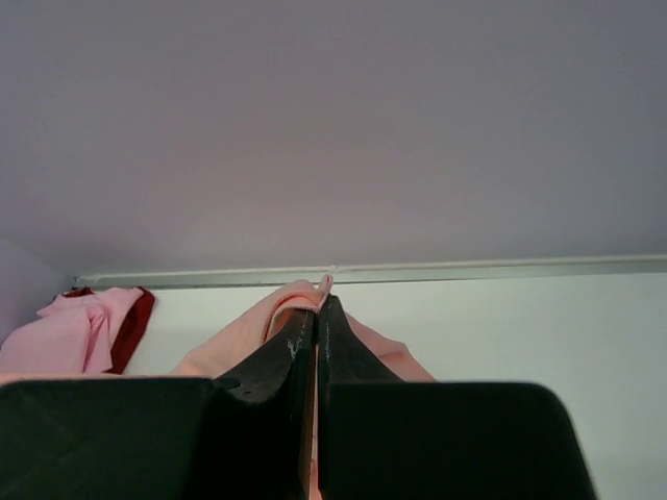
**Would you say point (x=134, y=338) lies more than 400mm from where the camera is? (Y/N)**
Y

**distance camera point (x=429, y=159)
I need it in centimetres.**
Approximately 47.1cm.

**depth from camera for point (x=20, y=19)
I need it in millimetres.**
The camera is 380mm from point (x=20, y=19).

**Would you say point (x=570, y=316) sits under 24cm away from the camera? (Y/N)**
N

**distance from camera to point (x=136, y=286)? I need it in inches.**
Around 31.0in.

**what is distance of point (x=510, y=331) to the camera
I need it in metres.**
0.577m from the camera.

